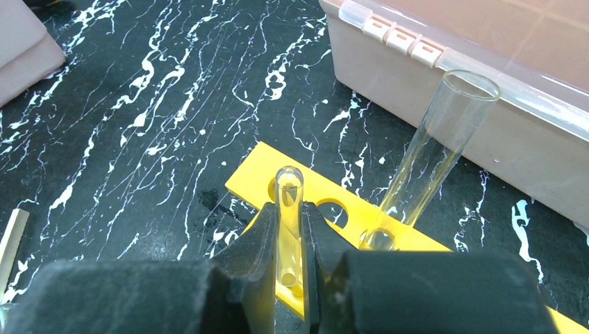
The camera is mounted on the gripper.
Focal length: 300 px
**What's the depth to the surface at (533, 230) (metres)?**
I'd say 0.246 metres.

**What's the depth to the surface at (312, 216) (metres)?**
I'd say 0.121 metres.

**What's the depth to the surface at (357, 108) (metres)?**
I'd say 0.319 metres.

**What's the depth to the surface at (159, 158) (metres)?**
I'd say 0.316 metres.

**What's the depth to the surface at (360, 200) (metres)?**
I'd say 0.177 metres.

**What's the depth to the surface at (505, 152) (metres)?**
I'd say 0.229 metres.

